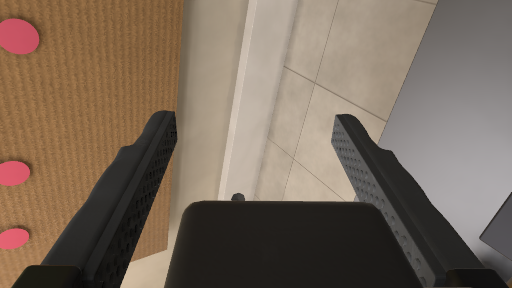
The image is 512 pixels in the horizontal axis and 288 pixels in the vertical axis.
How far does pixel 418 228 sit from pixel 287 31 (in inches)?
74.26

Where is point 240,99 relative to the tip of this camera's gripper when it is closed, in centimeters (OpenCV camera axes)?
(-9.1, -25.3, 173.7)

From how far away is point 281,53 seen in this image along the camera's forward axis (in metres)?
1.908

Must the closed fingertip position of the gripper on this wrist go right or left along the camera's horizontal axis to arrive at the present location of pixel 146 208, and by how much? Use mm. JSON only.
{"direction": "left", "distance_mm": 39}

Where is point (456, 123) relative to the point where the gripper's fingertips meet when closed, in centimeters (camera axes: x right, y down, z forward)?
(29.3, -2.1, 30.3)

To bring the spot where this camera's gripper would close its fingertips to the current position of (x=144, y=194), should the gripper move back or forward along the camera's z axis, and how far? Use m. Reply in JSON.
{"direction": "back", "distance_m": 0.055}

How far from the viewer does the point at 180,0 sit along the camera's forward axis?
136.6cm

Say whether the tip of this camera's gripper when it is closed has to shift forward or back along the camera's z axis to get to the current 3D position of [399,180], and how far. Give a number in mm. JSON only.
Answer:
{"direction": "back", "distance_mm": 56}

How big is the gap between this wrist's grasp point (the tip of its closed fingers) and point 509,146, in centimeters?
42.0

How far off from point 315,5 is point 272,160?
100.1 centimetres

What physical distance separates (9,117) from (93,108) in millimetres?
291

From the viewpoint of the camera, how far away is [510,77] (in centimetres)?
41.2

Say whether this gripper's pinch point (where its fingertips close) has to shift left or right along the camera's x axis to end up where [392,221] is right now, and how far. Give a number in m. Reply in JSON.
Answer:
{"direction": "right", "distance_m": 0.042}

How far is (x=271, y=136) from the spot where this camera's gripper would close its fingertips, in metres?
2.008

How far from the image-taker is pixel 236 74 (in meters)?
1.948

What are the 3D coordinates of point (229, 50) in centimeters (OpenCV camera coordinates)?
(-15.0, -53.1, 183.6)

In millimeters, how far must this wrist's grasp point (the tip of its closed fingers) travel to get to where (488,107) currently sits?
415

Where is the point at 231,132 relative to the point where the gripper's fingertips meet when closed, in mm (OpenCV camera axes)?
(-154, -64, 1874)

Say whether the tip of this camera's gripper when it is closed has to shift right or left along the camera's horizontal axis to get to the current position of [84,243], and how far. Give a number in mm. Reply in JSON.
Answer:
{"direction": "left", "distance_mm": 44}

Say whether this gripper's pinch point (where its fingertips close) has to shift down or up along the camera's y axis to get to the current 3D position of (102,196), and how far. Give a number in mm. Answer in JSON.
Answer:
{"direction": "down", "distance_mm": 25}
